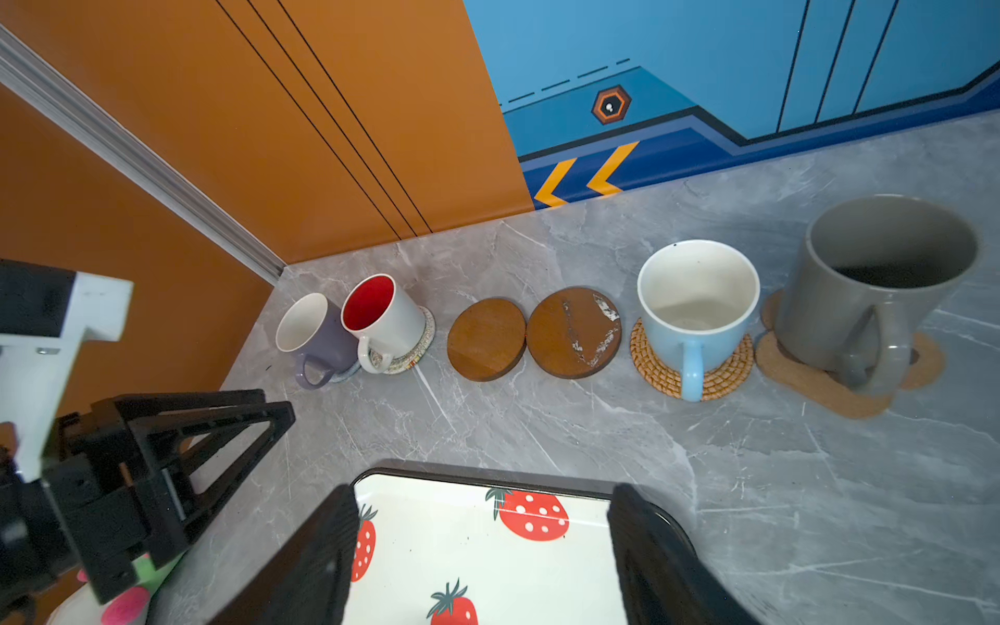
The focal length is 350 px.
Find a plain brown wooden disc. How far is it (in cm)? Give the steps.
Position in the image: (574, 324)
Opposite edges: (531, 354), (617, 311)
Span in pixels = √((617 − 531)² + (354 − 311)²) = 96 px
Physical span ≈ 10.8 cm
Distance = focal length × physical span ÷ span in pixels = 350 × 10.8 ÷ 96 = 39.4 cm
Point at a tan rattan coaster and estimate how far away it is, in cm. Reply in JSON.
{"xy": [724, 380], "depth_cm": 32.6}
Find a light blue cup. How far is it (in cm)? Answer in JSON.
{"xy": [699, 283], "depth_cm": 31.5}
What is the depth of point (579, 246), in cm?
48.6
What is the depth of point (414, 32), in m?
0.41
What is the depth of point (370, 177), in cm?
58.8
